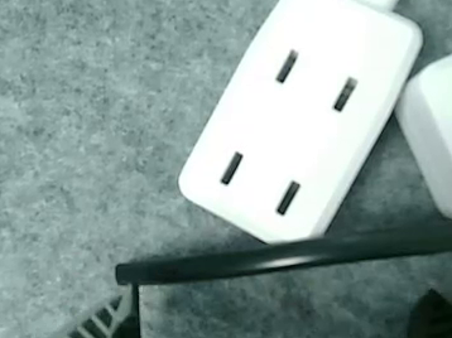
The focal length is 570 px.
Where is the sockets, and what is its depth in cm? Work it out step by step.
Location: (299, 110)
Endpoints: (238, 63), (377, 139)
Size in the image = √((377 - 238)² + (139 - 63)²) = 158 px
True size ≈ 3.0 cm
Distance from the camera = focal length × true size / size in the image = 570 × 3.0 / 158 = 10.8 cm
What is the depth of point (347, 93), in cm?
10.6
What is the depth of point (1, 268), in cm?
13.8
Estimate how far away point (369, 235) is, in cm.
10.3
